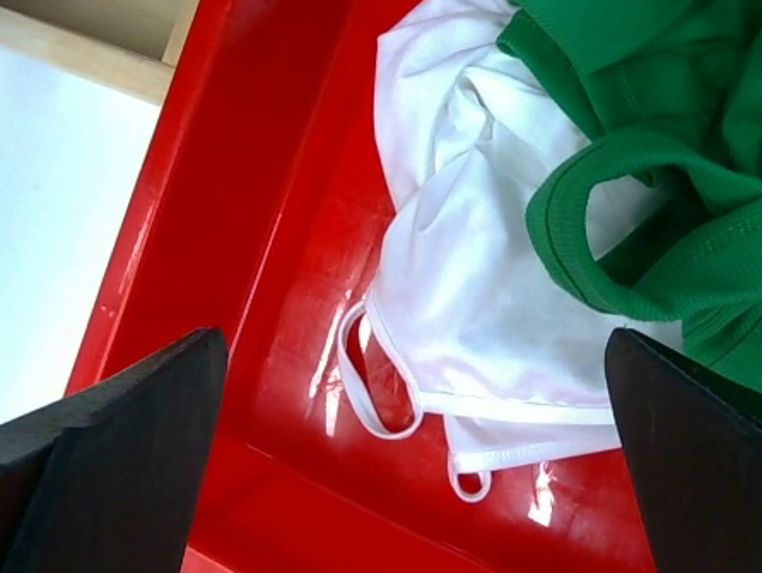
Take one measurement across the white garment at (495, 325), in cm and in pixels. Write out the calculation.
Real size ≈ 15.9 cm
Endpoints: (376, 90), (563, 458)
Size in pixels = √((563 − 376)² + (458 − 90)²) = 413 px
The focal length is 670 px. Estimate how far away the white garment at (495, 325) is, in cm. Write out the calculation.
Distance from the camera = focal length × real size ÷ size in pixels = 670 × 15.9 ÷ 413 = 25.8 cm
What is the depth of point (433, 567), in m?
0.260
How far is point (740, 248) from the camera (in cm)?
18.3
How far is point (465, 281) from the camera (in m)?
0.238
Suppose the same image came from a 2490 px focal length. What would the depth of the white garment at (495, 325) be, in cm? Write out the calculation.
Distance from the camera = focal length × real size ÷ size in pixels = 2490 × 15.9 ÷ 413 = 95.9 cm
